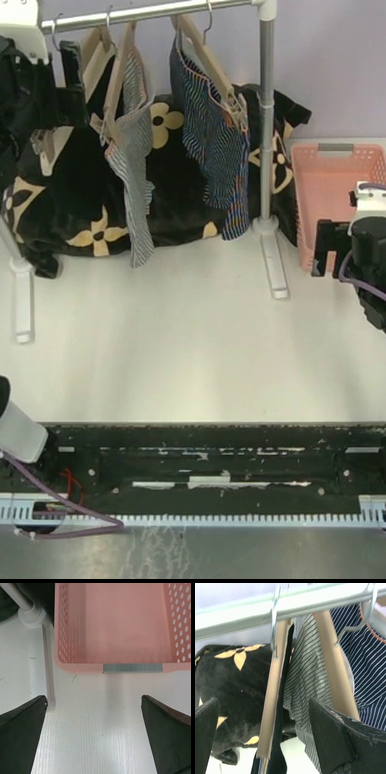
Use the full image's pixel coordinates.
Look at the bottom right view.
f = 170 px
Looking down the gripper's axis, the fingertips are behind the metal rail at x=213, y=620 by 2.2 cm.
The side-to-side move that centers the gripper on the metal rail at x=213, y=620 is 3.3 cm to the left.
